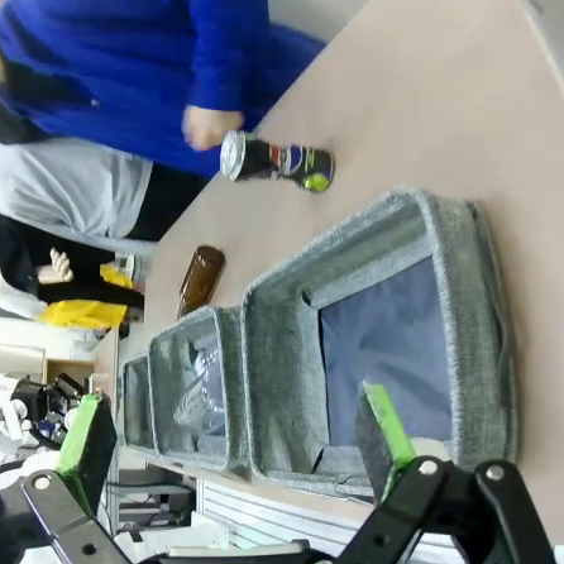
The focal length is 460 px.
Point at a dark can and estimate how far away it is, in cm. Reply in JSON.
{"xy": [251, 157], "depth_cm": 50.0}
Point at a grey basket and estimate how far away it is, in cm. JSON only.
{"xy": [414, 226], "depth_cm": 37.6}
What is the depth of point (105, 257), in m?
1.477
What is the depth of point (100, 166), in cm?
121.9
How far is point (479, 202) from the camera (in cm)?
34.0
